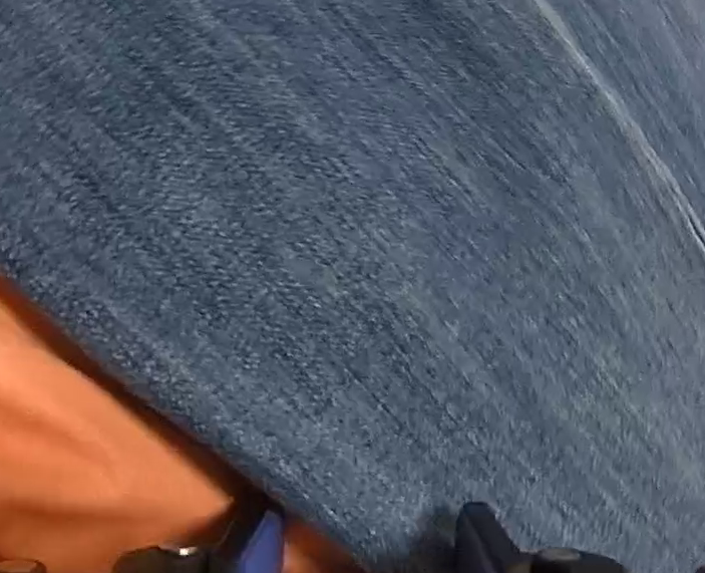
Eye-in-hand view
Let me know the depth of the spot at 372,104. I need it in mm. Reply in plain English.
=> Around 177 mm.
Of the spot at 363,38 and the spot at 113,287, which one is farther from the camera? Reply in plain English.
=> The farther one is the spot at 363,38.
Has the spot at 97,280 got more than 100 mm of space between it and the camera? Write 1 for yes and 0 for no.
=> 1
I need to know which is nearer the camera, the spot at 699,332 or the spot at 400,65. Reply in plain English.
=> The spot at 400,65 is the nearer one.
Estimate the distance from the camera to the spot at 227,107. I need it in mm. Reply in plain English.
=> 160 mm from the camera.
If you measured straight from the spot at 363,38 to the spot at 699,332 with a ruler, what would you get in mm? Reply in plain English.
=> Somewhere around 134 mm.
